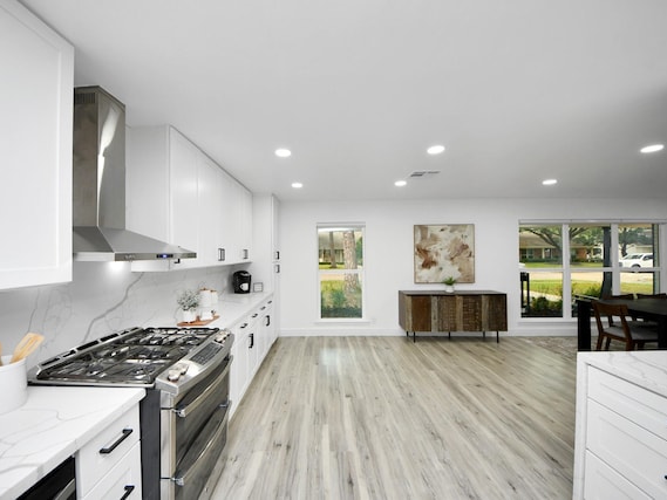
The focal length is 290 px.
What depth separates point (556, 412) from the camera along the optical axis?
283 centimetres

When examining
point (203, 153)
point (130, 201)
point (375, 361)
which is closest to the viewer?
point (130, 201)

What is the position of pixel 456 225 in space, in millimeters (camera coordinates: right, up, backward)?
(2199, 444, -5421)

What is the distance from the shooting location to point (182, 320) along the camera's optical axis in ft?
8.45

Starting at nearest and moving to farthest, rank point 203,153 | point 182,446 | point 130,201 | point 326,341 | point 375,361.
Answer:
point 182,446
point 130,201
point 203,153
point 375,361
point 326,341

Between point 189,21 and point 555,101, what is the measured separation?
6.86 feet

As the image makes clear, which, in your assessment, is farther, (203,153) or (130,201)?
(203,153)

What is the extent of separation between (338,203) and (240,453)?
13.3 ft

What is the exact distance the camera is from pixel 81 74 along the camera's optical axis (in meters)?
1.45

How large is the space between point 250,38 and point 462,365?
4195mm

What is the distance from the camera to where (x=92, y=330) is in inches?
69.1

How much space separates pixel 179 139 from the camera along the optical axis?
7.12ft

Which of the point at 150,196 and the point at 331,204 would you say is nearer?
the point at 150,196

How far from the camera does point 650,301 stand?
13.7 ft

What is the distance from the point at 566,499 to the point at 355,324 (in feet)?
12.1

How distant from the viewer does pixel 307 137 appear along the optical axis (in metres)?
2.35

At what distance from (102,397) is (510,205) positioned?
613 cm

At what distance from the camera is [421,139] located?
8.13 feet

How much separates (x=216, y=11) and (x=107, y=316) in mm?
1907

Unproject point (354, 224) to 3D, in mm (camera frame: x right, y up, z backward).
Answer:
(361, 471, -5391)

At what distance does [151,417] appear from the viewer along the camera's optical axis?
1296 mm

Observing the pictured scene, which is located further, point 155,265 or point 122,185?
point 155,265

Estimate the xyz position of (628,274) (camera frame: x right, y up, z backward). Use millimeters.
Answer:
(5328, -448, -5608)
